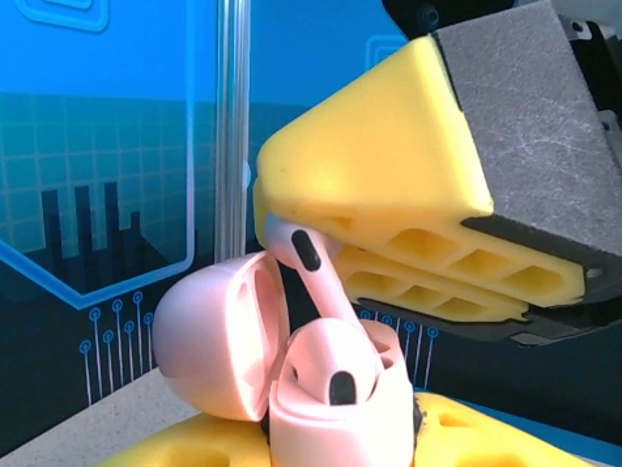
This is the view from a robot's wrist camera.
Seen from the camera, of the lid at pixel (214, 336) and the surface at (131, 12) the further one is the surface at (131, 12).
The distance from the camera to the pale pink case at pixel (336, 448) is 6 cm.
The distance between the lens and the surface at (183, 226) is 81 cm.
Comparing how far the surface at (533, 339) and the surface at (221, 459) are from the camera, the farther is the surface at (533, 339).
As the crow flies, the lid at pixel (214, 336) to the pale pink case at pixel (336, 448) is 2 cm.
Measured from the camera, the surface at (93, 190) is 65 cm away.
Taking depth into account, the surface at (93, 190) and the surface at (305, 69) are 35 cm apart.
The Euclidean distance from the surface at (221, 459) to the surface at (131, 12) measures 70 cm.
